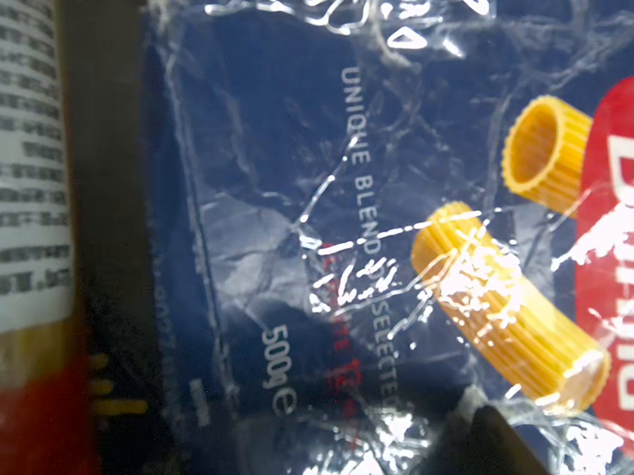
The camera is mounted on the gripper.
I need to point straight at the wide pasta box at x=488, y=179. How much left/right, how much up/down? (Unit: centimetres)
Roughly 3.4 cm to the right and 4.9 cm up.
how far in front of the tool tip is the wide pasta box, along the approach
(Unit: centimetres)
2.3 cm.
